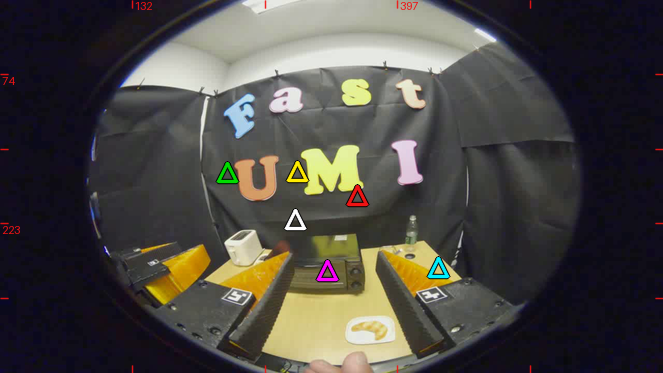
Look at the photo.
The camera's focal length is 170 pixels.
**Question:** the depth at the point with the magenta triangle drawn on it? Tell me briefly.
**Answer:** Looks like 487 mm.

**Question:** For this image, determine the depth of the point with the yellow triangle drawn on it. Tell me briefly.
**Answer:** Approximately 959 mm.

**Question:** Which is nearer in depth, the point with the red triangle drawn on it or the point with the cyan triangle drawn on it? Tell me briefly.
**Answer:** The point with the cyan triangle drawn on it sits closer.

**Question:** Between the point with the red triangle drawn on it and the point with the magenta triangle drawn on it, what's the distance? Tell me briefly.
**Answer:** I'd say 562 mm.

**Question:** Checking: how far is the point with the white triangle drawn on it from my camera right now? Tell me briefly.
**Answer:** I'd say 984 mm.

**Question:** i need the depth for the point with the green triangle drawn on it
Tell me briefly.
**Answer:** Maybe 887 mm.

